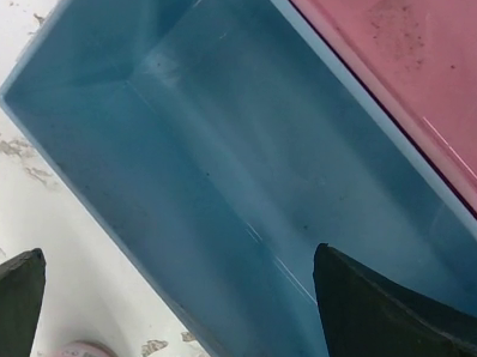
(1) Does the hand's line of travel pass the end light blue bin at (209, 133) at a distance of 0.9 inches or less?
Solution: Yes
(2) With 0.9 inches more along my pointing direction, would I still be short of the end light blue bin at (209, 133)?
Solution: Yes
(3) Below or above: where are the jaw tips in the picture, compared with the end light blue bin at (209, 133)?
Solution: Below
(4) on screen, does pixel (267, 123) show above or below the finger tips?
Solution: Above
